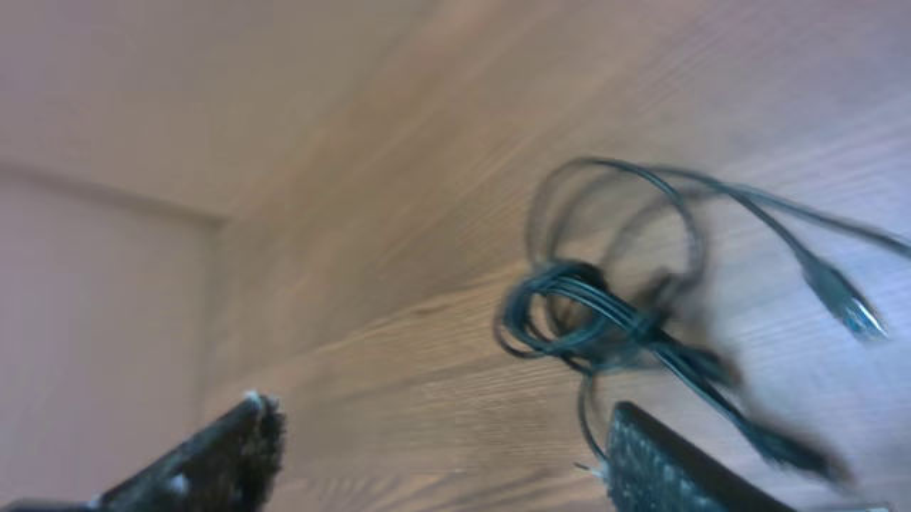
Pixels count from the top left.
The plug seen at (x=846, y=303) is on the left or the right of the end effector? right
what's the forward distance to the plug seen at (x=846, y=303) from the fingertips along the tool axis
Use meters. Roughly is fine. 0.13
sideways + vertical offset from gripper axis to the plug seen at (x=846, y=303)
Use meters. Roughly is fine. right: 0.20, down: 0.05
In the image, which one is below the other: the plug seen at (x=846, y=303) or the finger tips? the finger tips
